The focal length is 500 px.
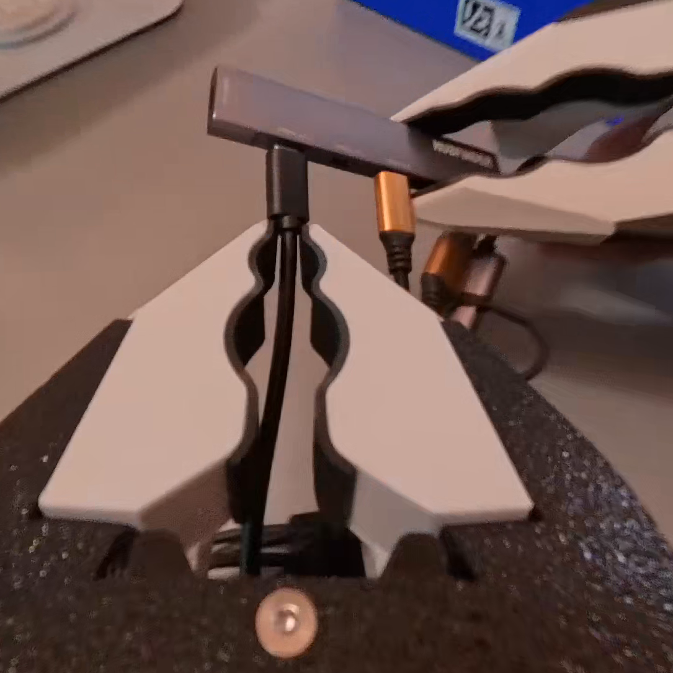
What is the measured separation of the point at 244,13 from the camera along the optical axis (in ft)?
1.18

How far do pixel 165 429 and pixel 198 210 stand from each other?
23.1 centimetres

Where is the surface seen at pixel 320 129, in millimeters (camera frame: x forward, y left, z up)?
(144, 6, 62)

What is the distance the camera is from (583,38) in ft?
0.51

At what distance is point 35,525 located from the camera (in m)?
0.06

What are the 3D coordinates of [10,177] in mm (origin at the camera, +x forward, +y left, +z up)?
(290, 209, 102)

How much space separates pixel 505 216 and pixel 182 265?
0.577 ft

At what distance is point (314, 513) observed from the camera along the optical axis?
21.5 cm

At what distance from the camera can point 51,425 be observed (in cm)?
7.3

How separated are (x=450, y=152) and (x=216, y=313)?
11.0 centimetres

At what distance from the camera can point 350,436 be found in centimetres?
7.7

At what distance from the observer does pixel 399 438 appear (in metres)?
0.08

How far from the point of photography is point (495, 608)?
0.06m

